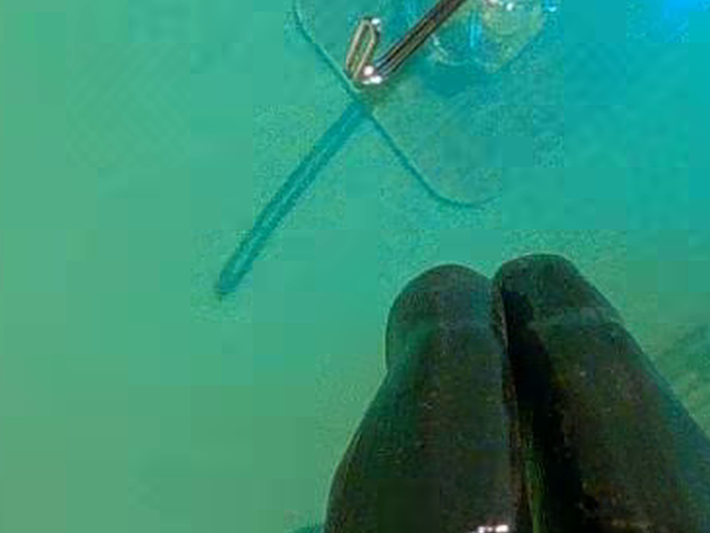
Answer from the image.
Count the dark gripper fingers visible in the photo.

Two

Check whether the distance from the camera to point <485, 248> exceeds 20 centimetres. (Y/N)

N.

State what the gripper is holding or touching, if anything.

The gripper isn't visibly holding anything.

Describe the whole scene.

A shiny bent metal piece lies with a clear, rounded-edged piece near the top of a blue-green surface. A dark, narrow, slightly curved strip, which may be a shadow, stretches down and to the left from the metal. Two dark gripper fingers reach in from the lower right.

